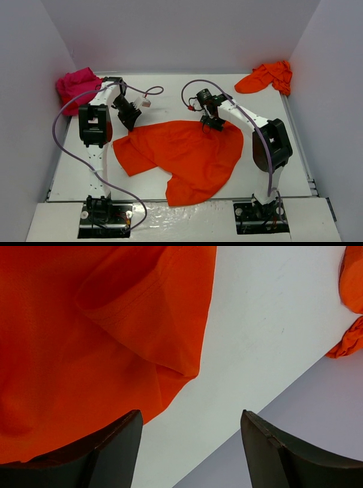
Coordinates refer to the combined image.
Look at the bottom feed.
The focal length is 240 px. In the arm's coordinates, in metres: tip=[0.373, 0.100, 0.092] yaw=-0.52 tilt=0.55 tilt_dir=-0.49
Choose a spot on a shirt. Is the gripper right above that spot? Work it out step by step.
Shirt: at (73, 328)
Spot straight below the gripper: (147, 355)
Offset right in the picture ≈ -0.041 m
Offset up in the picture ≈ 0.040 m
Picture right, in the arm's axes = (cos(yaw), sin(yaw)) = (cos(-0.52), sin(-0.52)) = (0.868, -0.497)
Picture up, in the arm's axes = (-sin(yaw), cos(yaw)) = (0.497, 0.868)
Move = offset right · picture right + offset up · picture up = -0.041 · (0.868, -0.497) + 0.040 · (0.497, 0.868) = (-0.016, 0.055) m
Goal = tip + move = (0.373, 0.100) + (-0.016, 0.055) = (0.357, 0.155) m
Distance to move = √((-0.016)² + 0.055²) = 0.057 m
Lined up (within 0.02 m)? 0.057 ≥ 0.02, so no
